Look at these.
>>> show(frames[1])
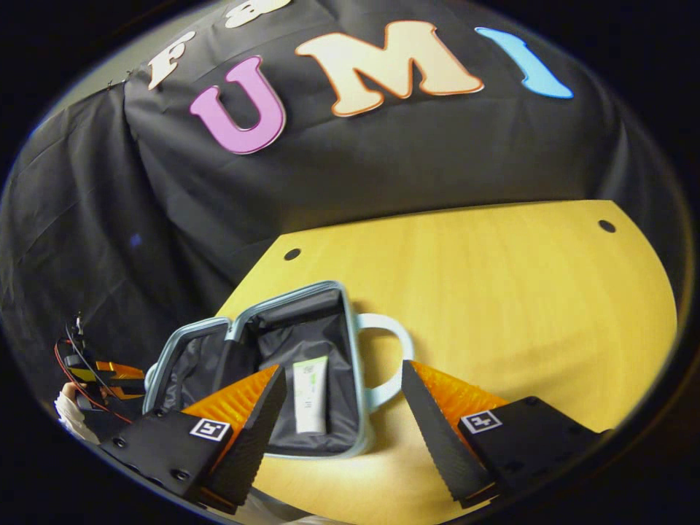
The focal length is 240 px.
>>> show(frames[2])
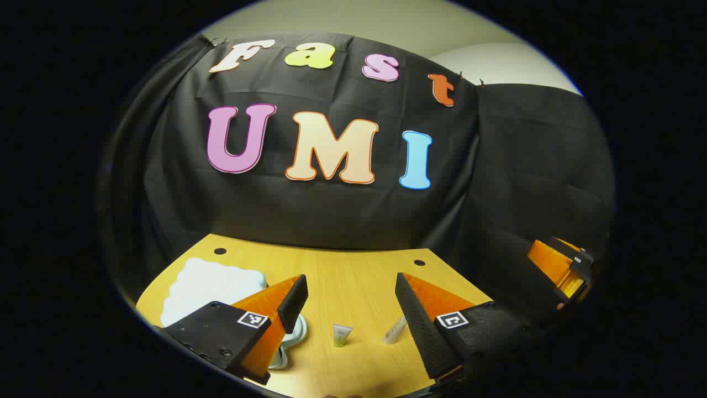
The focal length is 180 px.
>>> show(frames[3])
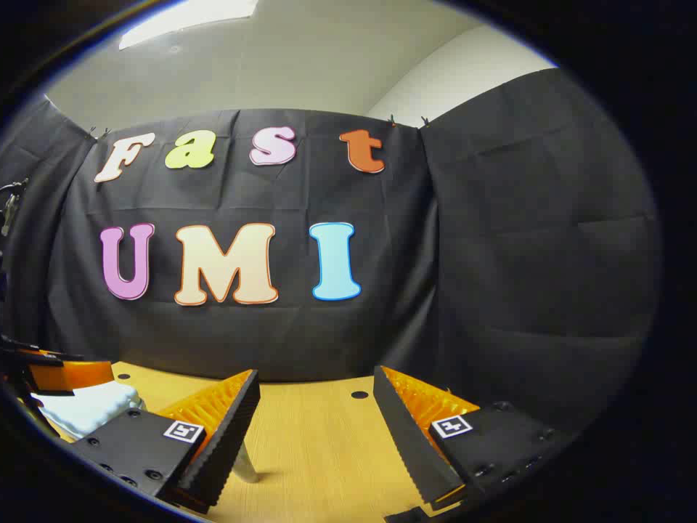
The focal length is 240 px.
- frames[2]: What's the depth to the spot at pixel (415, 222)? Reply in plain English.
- Maybe 69.3 centimetres.
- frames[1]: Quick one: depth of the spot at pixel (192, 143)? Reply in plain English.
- The depth is 56.1 centimetres.
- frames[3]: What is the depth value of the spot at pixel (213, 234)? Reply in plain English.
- Around 71.5 centimetres.
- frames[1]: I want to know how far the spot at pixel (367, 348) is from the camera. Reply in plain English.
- About 34.2 centimetres.
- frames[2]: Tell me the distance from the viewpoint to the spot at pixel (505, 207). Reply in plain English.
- About 58.5 centimetres from the camera.
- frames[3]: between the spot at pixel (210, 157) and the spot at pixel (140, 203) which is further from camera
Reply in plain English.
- Probably the spot at pixel (210, 157).
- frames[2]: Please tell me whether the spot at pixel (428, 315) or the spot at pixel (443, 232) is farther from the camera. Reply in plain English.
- It would be the spot at pixel (443, 232).
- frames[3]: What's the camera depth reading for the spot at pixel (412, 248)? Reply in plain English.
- I'd estimate 91.6 centimetres.
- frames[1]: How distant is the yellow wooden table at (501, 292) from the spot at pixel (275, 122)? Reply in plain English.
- Looks like 65.8 centimetres.
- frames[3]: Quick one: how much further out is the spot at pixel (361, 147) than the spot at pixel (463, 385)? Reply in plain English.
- 29.8 centimetres behind.
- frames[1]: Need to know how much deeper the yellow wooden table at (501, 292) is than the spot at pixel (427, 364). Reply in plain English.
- 4.7 centimetres.
